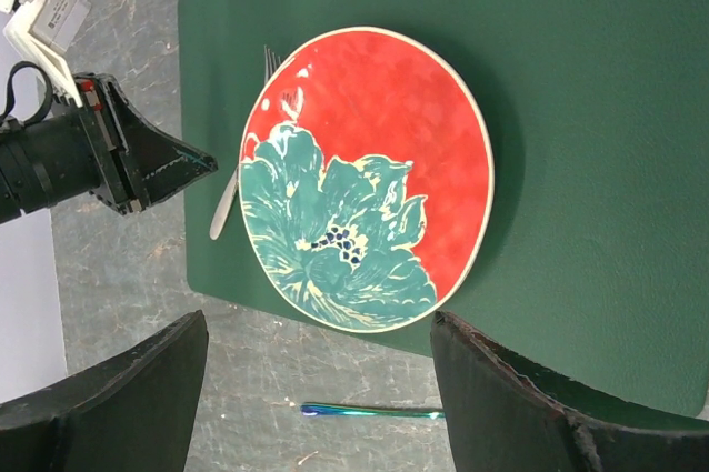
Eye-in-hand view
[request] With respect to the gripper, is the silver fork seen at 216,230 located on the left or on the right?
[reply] left
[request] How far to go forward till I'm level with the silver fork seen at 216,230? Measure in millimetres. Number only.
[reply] 254
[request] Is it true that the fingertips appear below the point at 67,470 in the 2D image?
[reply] no
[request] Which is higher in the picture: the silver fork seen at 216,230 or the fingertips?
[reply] the silver fork seen at 216,230
